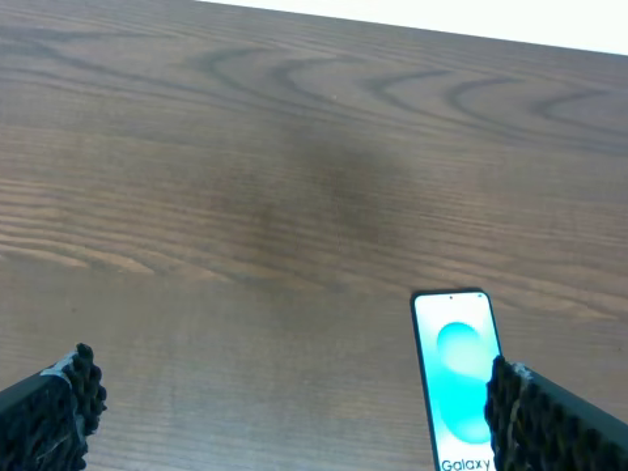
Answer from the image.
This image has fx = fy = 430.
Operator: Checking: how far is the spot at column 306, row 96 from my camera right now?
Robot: 0.485 m
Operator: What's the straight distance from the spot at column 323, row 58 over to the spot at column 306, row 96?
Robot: 0.061 m
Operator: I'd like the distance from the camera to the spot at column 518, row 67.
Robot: 0.537 m
